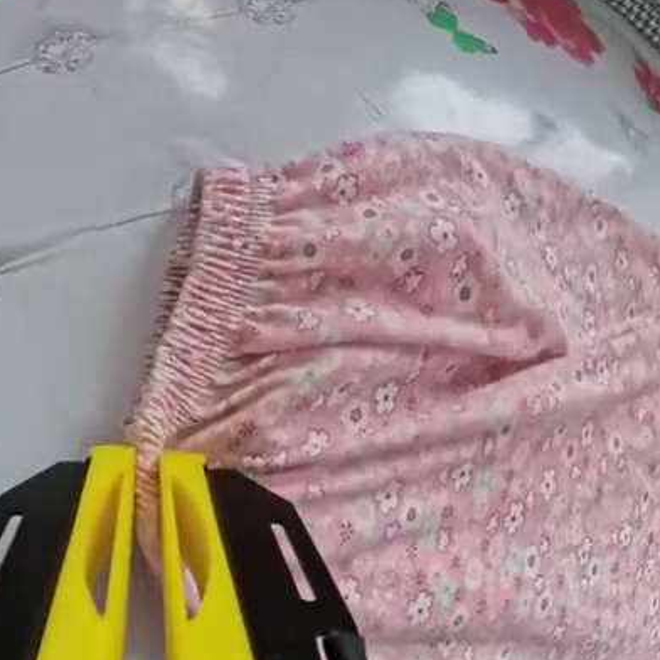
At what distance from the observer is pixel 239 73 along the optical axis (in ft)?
0.740

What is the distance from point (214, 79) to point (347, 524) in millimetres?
210

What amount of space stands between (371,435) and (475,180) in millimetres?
143

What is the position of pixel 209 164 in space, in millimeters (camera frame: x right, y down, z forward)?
(-49, -76, 207)

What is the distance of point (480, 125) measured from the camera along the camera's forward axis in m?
0.271

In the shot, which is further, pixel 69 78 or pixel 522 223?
pixel 522 223

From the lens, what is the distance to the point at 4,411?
0.151 meters

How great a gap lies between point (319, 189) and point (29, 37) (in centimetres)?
16.9

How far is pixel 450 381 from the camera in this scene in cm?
20.4

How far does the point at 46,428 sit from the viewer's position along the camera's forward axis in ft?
0.510

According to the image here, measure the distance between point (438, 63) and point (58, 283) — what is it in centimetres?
24.8

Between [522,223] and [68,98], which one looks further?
[522,223]

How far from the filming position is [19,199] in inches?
6.89

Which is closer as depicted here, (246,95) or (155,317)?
(155,317)

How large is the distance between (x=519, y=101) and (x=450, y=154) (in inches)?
3.92

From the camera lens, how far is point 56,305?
0.556 ft

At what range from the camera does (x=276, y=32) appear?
9.48 inches

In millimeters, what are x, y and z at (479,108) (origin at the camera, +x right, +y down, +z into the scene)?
(94, -130, 275)

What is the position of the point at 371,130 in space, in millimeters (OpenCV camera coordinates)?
(25, -100, 241)

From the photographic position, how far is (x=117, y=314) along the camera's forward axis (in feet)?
0.581

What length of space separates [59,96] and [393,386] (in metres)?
0.198
